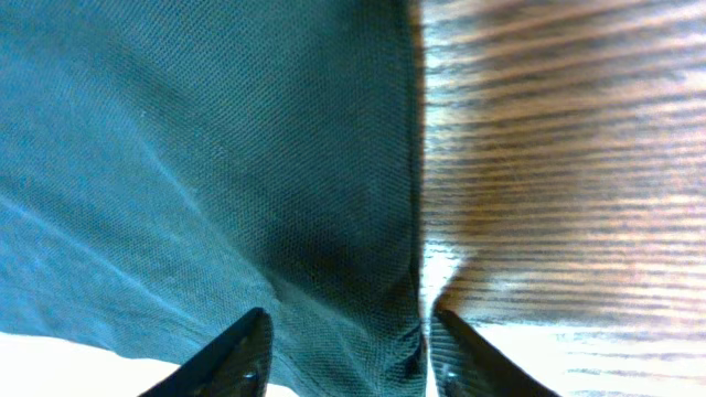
fingertip move to the dark fabric at <206, 117>: 3 cm to the left, then 5 cm up, then 1 cm forward
